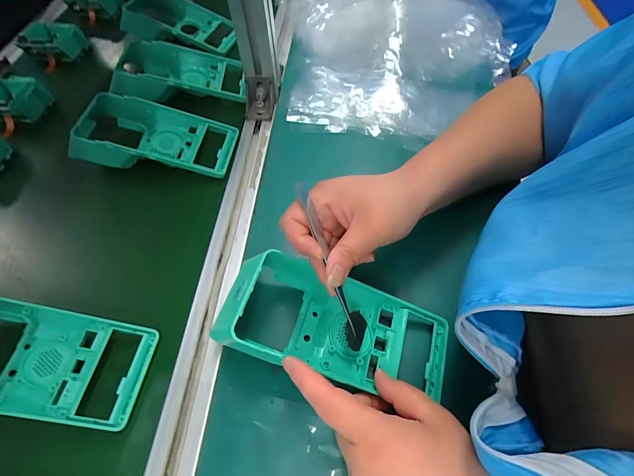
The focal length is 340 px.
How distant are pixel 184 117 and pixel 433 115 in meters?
0.320

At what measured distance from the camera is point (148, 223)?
0.569m

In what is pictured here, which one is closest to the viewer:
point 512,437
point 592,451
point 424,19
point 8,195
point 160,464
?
point 592,451

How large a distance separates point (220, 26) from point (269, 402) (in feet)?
1.946

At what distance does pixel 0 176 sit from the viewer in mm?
426

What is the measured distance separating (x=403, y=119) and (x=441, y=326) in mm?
272

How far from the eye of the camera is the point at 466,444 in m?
0.201

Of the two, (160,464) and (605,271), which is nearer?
(605,271)

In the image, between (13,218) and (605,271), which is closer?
(605,271)

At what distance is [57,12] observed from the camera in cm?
63.9

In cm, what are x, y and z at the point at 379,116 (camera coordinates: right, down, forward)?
(8.2, -15.8, 44.0)

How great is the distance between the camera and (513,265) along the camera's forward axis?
0.197 metres

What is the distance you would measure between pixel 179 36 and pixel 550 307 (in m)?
0.628

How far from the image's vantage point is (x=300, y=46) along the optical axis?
54.6 cm

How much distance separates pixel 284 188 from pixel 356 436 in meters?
0.279

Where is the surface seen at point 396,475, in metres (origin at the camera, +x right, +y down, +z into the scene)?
(0.044, 0.132, 0.187)

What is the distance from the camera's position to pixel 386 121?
17.19 inches

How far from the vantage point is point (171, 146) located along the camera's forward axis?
1.362 feet

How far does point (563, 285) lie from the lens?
17.4cm

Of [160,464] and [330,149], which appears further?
[330,149]

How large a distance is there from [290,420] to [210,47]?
1.793 feet

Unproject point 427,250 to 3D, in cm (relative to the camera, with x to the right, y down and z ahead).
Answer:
(11.0, 1.2, 33.7)

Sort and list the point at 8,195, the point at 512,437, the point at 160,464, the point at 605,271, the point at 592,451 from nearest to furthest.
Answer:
the point at 592,451 < the point at 605,271 < the point at 512,437 < the point at 160,464 < the point at 8,195
